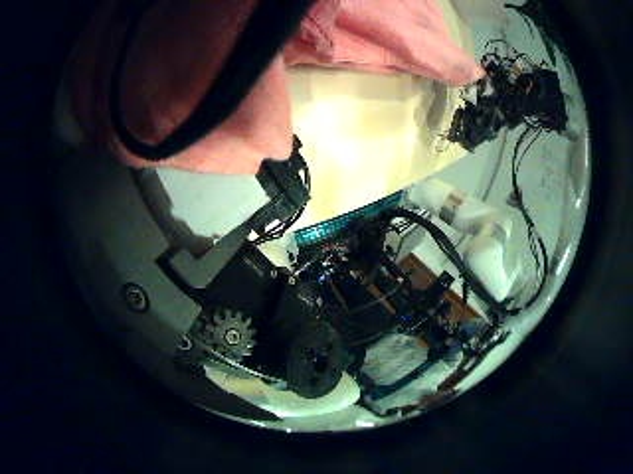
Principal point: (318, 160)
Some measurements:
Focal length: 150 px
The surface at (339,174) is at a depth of 22.2 cm.
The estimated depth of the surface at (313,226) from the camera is 30.2 cm.
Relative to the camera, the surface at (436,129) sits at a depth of 29.8 cm.
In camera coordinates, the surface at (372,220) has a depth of 38.7 cm.
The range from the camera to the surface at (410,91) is 22.5 cm.
